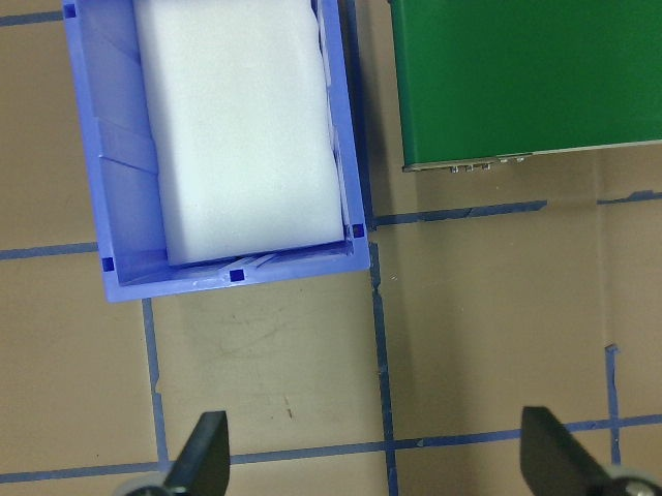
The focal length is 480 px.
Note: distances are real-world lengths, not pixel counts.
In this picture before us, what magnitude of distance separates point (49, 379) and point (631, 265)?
62.1 centimetres

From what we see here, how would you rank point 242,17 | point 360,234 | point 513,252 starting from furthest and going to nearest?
1. point 513,252
2. point 242,17
3. point 360,234

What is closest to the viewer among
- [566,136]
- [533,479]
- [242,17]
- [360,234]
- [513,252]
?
[533,479]

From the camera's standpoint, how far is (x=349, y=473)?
508 millimetres

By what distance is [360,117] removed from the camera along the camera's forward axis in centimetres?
48.9

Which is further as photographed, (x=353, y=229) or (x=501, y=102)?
(x=501, y=102)

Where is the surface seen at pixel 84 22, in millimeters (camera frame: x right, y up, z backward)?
(-192, 174, -366)

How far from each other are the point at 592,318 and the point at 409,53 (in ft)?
1.070

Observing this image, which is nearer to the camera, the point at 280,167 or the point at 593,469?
the point at 593,469

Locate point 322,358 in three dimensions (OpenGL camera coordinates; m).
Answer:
(-0.014, -0.115, -0.502)

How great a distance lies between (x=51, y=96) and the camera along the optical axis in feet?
1.615

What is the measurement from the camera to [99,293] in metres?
0.501

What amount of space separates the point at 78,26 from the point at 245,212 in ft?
0.658

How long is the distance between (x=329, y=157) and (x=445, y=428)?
306 millimetres

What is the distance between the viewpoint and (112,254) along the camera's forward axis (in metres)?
0.360

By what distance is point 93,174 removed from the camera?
1.181 ft

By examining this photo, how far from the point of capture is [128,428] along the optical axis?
508mm

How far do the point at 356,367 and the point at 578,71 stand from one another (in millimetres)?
349

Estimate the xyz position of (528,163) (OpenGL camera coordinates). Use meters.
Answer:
(0.197, 0.087, -0.489)

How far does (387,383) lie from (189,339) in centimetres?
21.3

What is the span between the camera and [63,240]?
0.499 meters

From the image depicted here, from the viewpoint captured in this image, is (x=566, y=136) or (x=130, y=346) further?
(x=130, y=346)

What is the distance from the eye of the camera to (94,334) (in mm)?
503
